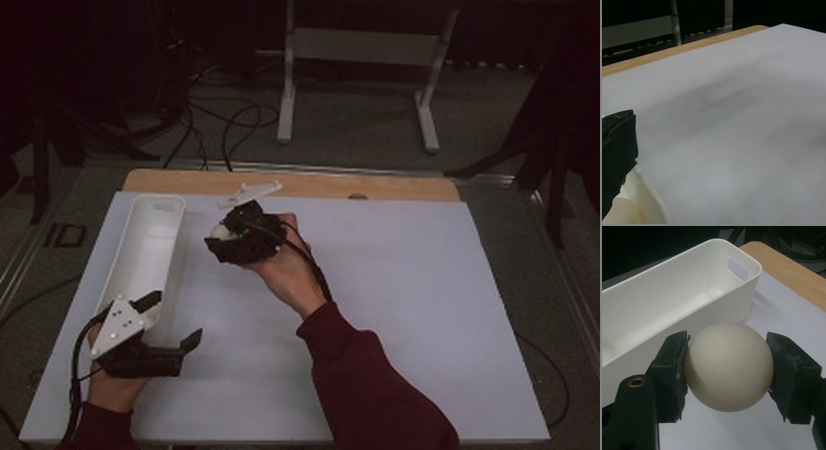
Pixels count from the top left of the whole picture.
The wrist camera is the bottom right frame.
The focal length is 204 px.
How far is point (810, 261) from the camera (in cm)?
142.5
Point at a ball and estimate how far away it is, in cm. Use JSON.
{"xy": [728, 368], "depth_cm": 7.9}
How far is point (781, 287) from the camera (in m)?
0.367
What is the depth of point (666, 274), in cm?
27.7
